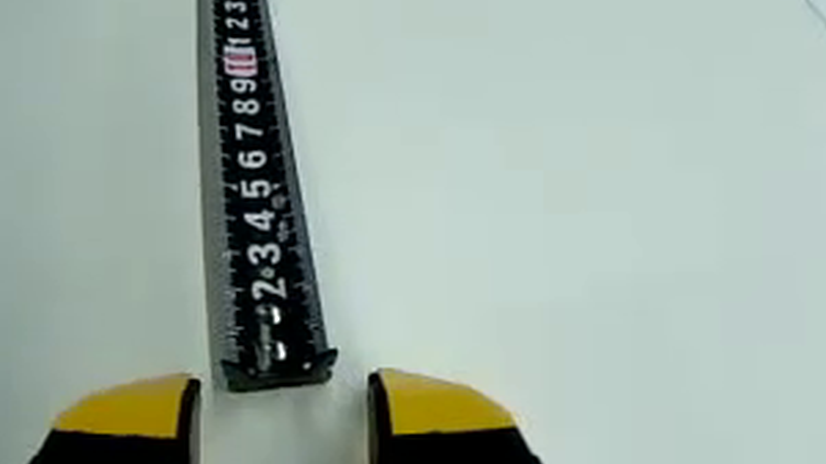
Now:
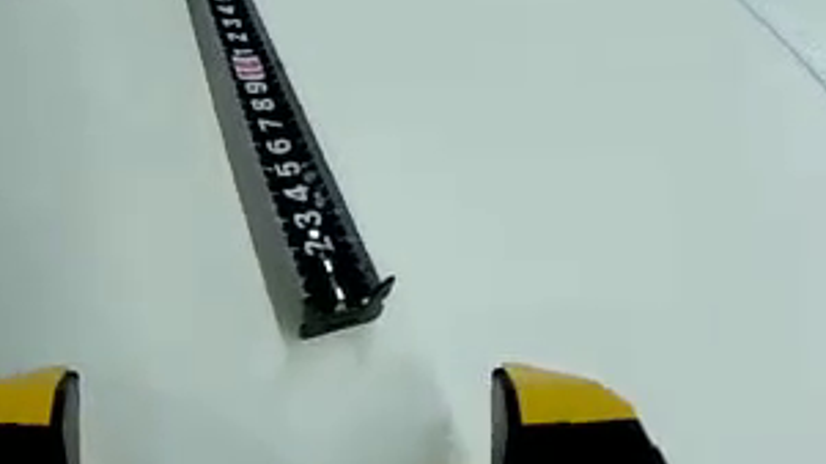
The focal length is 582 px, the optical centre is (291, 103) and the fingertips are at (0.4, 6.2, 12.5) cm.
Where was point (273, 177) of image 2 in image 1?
[235, 197]
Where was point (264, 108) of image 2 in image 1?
[246, 111]
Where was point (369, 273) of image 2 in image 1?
[318, 334]
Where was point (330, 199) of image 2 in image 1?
[295, 232]
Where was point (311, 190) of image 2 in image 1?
[276, 218]
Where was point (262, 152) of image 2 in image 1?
[229, 165]
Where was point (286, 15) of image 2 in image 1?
out of view
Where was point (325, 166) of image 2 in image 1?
[297, 191]
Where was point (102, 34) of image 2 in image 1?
[101, 8]
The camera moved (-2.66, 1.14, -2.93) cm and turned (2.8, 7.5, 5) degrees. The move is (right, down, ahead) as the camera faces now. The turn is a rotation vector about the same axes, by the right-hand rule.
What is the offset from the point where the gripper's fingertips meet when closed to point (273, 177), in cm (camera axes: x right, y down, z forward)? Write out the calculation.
In image 1: (235, 197)
Lens distortion: small
With the camera's turn undone = (235, 197) rotated by (-2.8, -7.5, -5) degrees = (166, 237)
Parallax in x = 166 − 273 = -107 px
Pixels from centre = 166 − 291 = -125 px
Depth = (focal length × move right − pixels from centre × move ahead) ÷ parallax = (582 × (-2.66) − (-125) × (-2.93)) ÷ (-107) = (-1548.12 − 366.25) ÷ (-107) = -1914.37 ÷ (-107) = 17.9 cm
Right of the camera = (x − centre x) × depth ÷ focal length = (273 − 291) × 17.9 ÷ 582 = -0.6 cm
Down from the camera = (y − centre y) × depth ÷ focal length = (177 − 103) × 17.9 ÷ 582 = 2.3 cm
From the fingertips = (right, down, depth) − fingertips = (-0.6, 2.3, 17.9) − (0.4, 6.2, 12.5) = (-1.0, -3.9, 5.4) cm
Would the fingertips close on that exact spot? no
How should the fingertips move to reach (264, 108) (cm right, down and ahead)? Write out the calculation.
In image 1: (246, 111)
Lens distortion: small
With the camera's turn undone = (246, 111) rotated by (-2.8, -7.5, -5) degrees = (170, 147)
Parallax in x = 170 − 264 = -94 px
Pixels from centre = 170 − 291 = -121 px
Depth = (focal length × move right − pixels from centre × move ahead) ÷ parallax = (582 × (-2.66) − (-121) × (-2.93)) ÷ (-94) = (-1548.12 − 354.53) ÷ (-94) = -1902.65 ÷ (-94) = 20.2 cm
Right of the camera = (x − centre x) × depth ÷ focal length = (264 − 291) × 20.2 ÷ 582 = -0.9 cm
Down from the camera = (y − centre y) × depth ÷ focal length = (108 − 103) × 20.2 ÷ 582 = 0.2 cm
From the fingertips = (right, down, depth) − fingertips = (-0.9, 0.2, 20.2) − (0.4, 6.2, 12.5) = (-1.3, -6.0, 7.7) cm
Would the fingertips close on that exact spot? no
